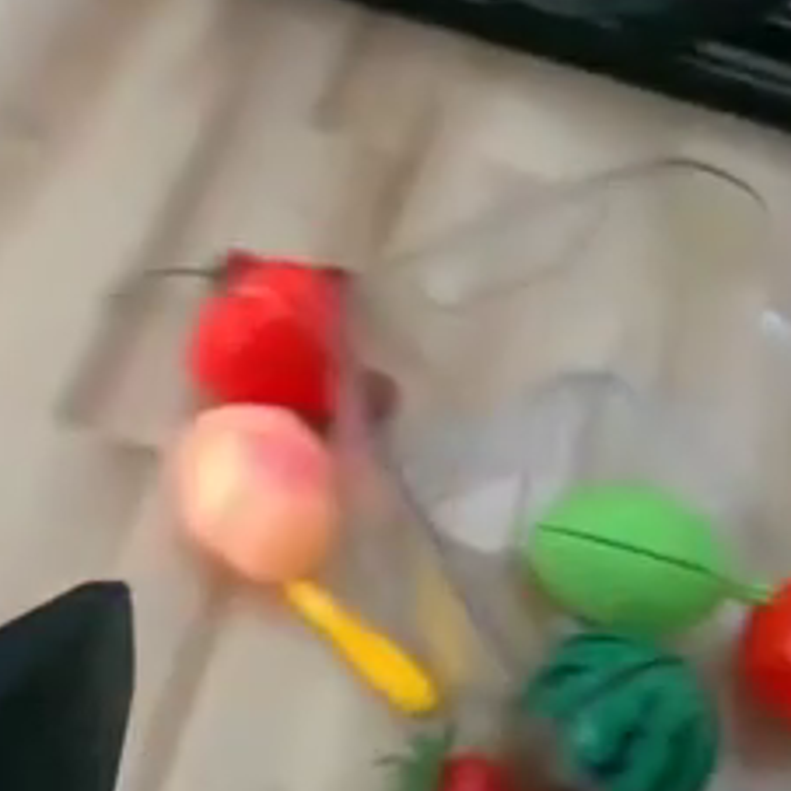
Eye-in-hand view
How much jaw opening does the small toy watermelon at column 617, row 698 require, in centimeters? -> approximately 5.8 cm
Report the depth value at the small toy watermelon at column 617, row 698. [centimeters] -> approximately 33.6 cm
